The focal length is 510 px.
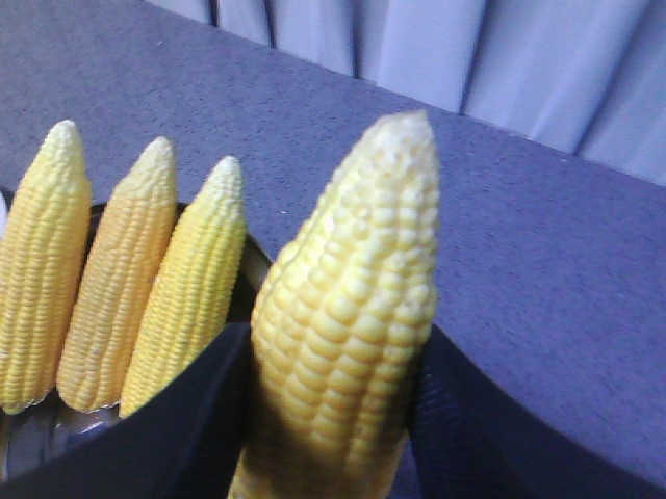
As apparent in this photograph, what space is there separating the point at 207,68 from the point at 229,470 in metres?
0.62

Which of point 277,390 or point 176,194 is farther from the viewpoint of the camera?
point 176,194

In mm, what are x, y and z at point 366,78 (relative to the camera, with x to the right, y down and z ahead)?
(38, -179, 597)

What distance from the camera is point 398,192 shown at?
98 millimetres

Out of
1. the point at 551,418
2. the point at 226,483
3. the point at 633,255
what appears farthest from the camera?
the point at 633,255

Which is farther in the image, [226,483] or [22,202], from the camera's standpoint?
[22,202]

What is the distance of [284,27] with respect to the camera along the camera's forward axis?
0.61 metres

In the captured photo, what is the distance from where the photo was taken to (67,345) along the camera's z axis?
0.32 m

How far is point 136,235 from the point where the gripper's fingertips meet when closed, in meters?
0.21

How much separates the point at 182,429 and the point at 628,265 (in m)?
0.48

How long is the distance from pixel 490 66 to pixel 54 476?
0.51 metres

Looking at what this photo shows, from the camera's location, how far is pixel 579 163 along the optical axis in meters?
0.53

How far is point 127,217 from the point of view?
0.977ft

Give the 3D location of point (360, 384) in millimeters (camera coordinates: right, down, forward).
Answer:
(5, 28, 98)

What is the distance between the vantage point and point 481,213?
19.77 inches

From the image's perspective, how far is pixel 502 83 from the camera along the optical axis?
509 millimetres

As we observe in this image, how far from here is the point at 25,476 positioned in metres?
0.06

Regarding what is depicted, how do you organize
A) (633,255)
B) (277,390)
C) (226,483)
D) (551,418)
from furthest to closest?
(633,255) → (551,418) → (277,390) → (226,483)

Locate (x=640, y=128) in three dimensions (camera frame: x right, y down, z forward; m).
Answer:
(0.274, -0.095, 0.469)

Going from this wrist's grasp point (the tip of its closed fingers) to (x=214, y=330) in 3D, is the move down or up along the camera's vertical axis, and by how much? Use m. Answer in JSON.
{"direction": "down", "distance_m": 0.025}

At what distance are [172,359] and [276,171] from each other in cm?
28.0

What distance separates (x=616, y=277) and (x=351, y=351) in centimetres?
43.7

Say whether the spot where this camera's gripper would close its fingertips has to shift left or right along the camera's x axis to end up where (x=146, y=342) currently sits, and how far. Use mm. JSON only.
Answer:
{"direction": "left", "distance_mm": 108}

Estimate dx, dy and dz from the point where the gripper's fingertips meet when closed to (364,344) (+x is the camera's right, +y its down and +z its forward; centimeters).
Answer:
(0.6, -1.0, -2.4)

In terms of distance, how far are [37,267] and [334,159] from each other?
317 mm

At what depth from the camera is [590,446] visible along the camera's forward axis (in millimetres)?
380

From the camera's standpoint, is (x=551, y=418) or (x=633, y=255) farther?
(x=633, y=255)
